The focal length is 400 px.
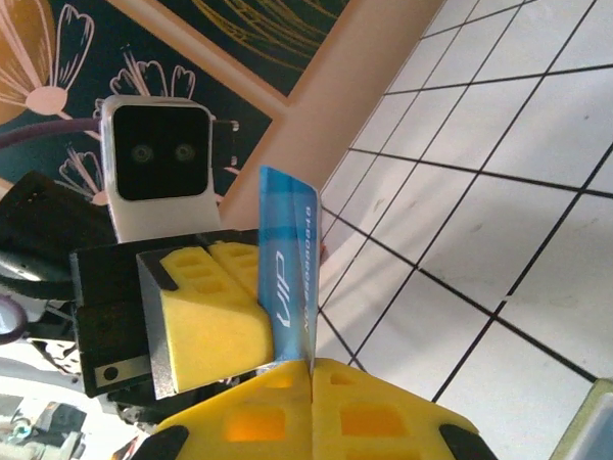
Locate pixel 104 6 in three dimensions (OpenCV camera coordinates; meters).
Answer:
(-0.291, -0.321, 0.575)

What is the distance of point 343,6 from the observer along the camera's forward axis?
2.175 feet

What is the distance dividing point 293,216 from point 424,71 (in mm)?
534

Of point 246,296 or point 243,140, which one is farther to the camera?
point 243,140

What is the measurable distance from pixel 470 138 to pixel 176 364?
0.354 m

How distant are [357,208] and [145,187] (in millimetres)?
363

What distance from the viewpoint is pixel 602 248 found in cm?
23.3

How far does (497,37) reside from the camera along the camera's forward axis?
1.456 ft

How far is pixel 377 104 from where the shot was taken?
0.632m

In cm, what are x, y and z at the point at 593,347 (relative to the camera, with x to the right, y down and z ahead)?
(15.0, 6.1, 21.1)

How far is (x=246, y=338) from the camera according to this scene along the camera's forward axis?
12.2 centimetres

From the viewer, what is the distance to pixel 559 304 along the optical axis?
0.777 ft

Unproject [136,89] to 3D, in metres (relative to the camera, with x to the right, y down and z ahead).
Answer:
(-0.259, -0.214, 0.610)

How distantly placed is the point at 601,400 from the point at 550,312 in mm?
58

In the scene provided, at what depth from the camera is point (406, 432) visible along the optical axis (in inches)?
2.44

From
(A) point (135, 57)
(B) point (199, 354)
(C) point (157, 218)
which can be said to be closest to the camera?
(B) point (199, 354)

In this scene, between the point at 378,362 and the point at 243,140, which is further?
the point at 243,140

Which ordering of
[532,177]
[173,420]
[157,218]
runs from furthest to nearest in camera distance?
[532,177], [157,218], [173,420]

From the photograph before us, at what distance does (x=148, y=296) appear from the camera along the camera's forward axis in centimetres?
14.7

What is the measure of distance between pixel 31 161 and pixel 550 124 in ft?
2.156

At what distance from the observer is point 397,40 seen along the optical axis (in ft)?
2.263

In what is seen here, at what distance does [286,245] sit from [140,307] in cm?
10.5

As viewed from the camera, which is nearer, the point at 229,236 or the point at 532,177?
the point at 229,236
